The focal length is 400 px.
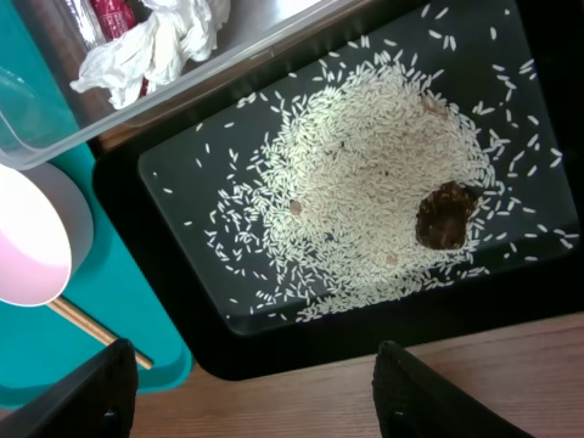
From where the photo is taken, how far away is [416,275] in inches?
10.76

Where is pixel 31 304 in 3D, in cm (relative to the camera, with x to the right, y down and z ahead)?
(-20.1, 6.6, 28.5)

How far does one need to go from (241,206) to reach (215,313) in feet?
0.318

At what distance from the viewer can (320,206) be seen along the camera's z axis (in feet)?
0.865

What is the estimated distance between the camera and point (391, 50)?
22.2 cm

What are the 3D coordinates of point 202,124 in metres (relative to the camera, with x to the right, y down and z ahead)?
(-0.060, -0.063, 0.258)

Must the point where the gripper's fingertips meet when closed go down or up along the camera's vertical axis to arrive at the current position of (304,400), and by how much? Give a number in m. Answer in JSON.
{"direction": "down", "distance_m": 0.120}

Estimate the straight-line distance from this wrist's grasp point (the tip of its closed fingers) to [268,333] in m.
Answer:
0.226

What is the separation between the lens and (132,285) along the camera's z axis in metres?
0.323

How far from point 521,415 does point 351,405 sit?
12.2 centimetres

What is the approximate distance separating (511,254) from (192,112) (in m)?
0.219

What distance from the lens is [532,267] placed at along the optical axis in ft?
0.843

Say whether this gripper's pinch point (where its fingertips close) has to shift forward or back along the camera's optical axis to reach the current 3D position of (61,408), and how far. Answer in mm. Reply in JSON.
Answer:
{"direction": "back", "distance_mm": 36}

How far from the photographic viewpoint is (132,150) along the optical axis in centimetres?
26.3

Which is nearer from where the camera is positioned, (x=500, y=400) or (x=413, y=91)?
(x=413, y=91)

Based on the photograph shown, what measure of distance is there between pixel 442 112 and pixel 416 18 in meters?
0.052

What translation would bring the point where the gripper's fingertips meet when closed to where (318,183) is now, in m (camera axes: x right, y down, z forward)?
(0.026, -0.058, 0.163)

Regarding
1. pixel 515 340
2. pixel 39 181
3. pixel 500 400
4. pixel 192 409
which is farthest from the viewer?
pixel 192 409

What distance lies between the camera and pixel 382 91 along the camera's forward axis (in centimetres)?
23.1

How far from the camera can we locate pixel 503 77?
220 mm

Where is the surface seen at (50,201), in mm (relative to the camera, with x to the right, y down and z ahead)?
(-161, -12, 248)

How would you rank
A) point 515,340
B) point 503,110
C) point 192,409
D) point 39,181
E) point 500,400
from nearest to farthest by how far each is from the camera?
1. point 503,110
2. point 39,181
3. point 515,340
4. point 500,400
5. point 192,409

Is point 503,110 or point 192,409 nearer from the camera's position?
point 503,110

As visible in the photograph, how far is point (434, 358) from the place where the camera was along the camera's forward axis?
0.298 m

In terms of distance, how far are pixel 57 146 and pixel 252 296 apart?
0.587 feet

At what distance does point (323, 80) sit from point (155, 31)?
0.098m

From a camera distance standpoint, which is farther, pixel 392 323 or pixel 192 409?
pixel 192 409
